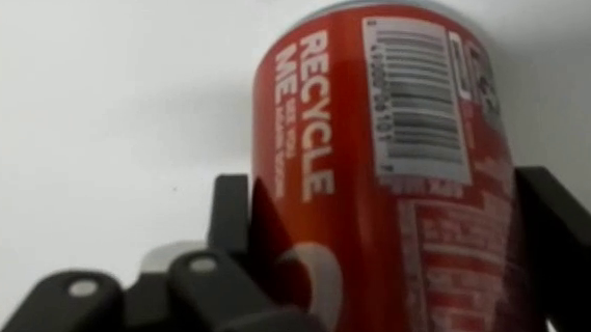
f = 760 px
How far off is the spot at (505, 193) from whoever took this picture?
Approx. 14.9 centimeters

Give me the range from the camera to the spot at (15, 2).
Approx. 16.3 centimeters

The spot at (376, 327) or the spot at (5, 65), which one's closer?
The spot at (376, 327)

